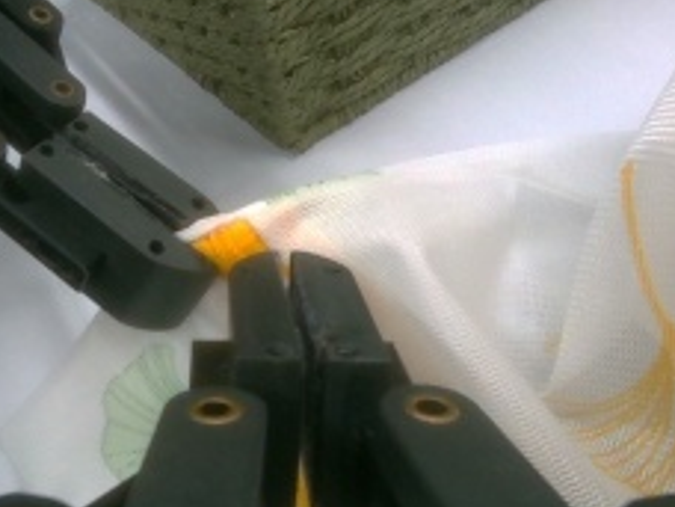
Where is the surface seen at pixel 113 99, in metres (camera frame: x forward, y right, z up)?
(0.290, -0.105, 0.073)

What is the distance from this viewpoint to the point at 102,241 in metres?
0.112

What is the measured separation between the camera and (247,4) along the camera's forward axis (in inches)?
7.84

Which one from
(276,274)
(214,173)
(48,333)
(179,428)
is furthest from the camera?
(214,173)

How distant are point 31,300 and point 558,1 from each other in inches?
9.26

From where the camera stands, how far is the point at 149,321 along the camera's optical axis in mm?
120

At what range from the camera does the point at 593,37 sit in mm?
257

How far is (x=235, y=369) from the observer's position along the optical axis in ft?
0.243

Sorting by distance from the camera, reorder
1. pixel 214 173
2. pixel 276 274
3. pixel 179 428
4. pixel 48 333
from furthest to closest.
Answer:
1. pixel 214 173
2. pixel 48 333
3. pixel 276 274
4. pixel 179 428

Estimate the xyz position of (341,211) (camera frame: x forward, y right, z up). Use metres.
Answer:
(0.099, 0.000, 0.006)

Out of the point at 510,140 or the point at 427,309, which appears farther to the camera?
the point at 510,140

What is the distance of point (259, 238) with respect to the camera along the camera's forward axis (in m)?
0.099

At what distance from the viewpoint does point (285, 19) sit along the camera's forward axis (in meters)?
0.202

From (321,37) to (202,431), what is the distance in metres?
0.176

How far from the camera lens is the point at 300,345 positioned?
78mm

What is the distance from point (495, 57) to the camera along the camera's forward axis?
0.259 metres

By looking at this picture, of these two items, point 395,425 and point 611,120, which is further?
point 611,120

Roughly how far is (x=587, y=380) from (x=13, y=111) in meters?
0.134

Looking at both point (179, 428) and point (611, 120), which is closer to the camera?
point (179, 428)

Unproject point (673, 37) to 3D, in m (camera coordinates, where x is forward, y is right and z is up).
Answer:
(0.250, 0.116, 0.076)

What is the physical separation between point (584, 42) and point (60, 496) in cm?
23.6

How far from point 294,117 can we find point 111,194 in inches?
4.78

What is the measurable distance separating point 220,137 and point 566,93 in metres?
0.126
